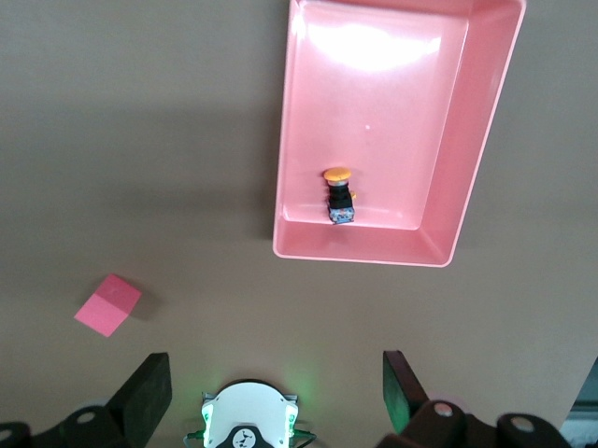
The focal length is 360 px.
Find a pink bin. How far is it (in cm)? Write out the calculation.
Location: (393, 81)
Edge pixels: (283, 120), (487, 134)
Span in the image = √((487 − 283)² + (134 − 120)²) = 204 px
True span ≈ 25.7 cm
Distance = focal length × true span / span in the image = 360 × 25.7 / 204 = 45.4 cm
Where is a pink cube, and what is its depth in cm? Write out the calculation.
Location: (113, 301)
Edge pixels: (94, 293), (125, 319)
Span in the image = √((125 − 94)² + (319 − 293)²) = 40 px
True span ≈ 6.0 cm
Distance = focal length × true span / span in the image = 360 × 6.0 / 40 = 54.0 cm
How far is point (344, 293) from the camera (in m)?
0.62
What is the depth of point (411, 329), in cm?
65.8
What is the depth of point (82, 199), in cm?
53.6
